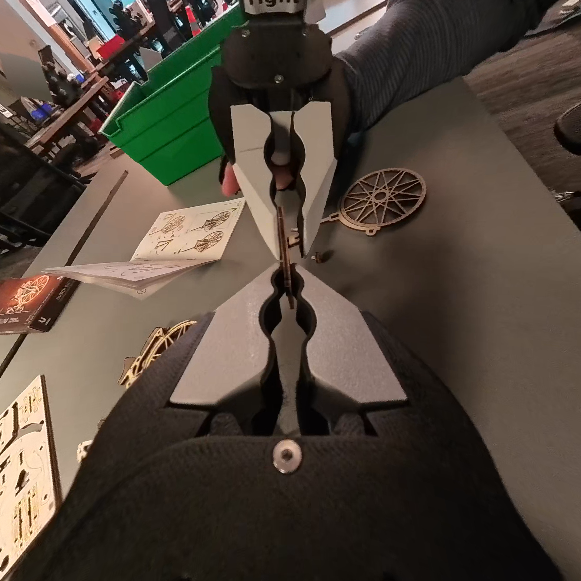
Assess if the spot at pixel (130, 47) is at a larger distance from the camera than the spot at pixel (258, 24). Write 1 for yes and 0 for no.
1
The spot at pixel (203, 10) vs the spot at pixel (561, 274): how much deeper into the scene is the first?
Around 3634mm.
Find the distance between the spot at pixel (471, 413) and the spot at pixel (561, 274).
Around 89mm.
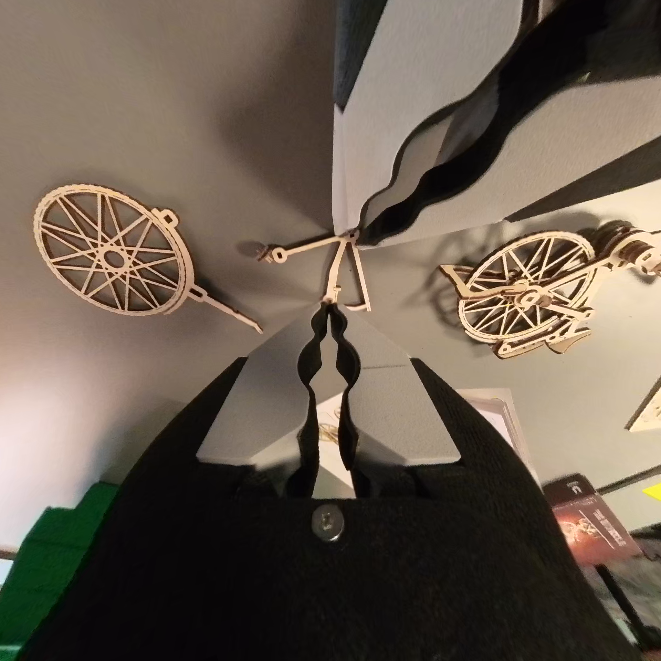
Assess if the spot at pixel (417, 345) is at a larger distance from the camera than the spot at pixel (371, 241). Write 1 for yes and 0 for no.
1
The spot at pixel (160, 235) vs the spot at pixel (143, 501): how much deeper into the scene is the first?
Around 79mm.
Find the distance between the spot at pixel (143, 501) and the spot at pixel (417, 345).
Around 160mm.
